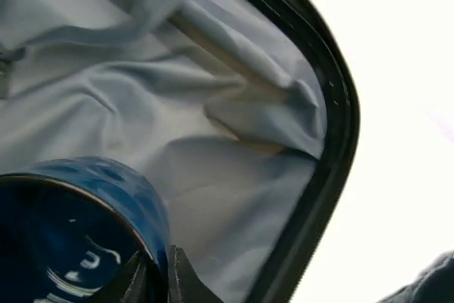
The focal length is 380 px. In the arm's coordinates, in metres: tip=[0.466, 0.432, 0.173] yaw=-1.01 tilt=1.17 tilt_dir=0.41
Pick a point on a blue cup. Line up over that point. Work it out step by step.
Blue cup: pixel (18, 246)
Spot straight below the gripper: (159, 254)
Offset right in the picture ≈ -0.055 m
Offset up in the picture ≈ 0.007 m
Picture right, in the arm's axes = (cos(yaw), sin(yaw)) = (cos(-1.01), sin(-1.01)) = (0.532, -0.847)
Picture up, in the arm's axes = (-sin(yaw), cos(yaw)) = (0.847, 0.532)
Move = offset right × picture right + offset up × picture up = -0.055 × (0.532, -0.847) + 0.007 × (0.847, 0.532) = (-0.023, 0.050) m
New position = tip + move = (0.466, 0.432) + (-0.023, 0.050) = (0.443, 0.482) m
Length of the move = √((-0.023)² + 0.050²) = 0.055 m
Lined up before the move (within 0.02 m)? 0.055 ≥ 0.02, so no
